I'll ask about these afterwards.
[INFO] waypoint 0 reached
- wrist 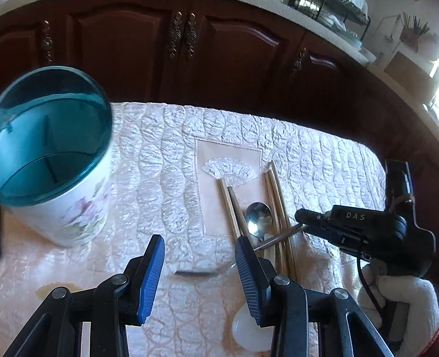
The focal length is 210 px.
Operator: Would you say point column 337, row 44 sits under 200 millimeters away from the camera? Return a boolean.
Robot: false
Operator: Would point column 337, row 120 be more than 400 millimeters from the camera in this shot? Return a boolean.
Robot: true
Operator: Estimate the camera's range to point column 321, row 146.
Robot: 354 millimeters
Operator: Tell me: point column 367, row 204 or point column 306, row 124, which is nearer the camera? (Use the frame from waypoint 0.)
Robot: point column 367, row 204
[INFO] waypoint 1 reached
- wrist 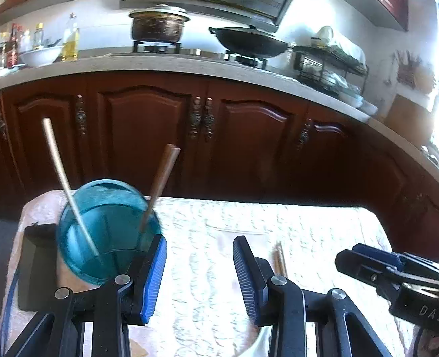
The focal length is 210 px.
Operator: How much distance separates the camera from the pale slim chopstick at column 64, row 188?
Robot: 179 millimeters
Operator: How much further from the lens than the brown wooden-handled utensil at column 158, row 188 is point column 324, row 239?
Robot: 188 millimeters
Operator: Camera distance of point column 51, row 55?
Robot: 471 millimeters
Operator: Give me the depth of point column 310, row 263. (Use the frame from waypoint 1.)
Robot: 364 millimeters
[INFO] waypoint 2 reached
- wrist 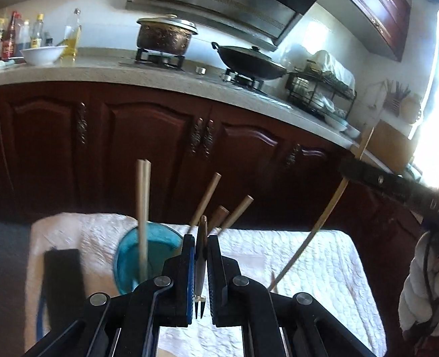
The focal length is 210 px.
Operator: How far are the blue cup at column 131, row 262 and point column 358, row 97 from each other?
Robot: 1899 millimeters
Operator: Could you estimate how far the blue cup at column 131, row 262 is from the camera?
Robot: 251 millimeters
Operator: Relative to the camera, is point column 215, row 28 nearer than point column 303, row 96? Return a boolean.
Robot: true
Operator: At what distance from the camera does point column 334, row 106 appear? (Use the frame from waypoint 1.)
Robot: 730 millimeters
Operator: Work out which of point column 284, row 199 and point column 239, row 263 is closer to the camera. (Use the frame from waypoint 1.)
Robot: point column 239, row 263
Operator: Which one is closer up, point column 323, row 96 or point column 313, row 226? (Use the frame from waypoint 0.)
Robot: point column 313, row 226
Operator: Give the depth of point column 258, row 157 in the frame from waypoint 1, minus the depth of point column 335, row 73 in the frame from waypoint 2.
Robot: -235 millimeters
